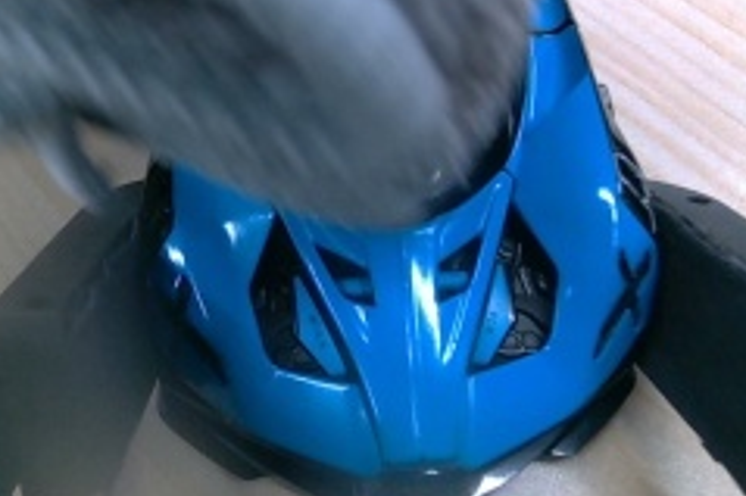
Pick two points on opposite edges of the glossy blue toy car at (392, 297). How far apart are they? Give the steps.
True span ~ 6.2 cm
Opposite edges: (164, 407), (642, 178)
Span in pixels = sqrt((642 - 164)**2 + (407 - 178)**2) = 530 px
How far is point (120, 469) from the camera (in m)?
0.09
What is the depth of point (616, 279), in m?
0.07
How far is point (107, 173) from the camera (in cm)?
11.6
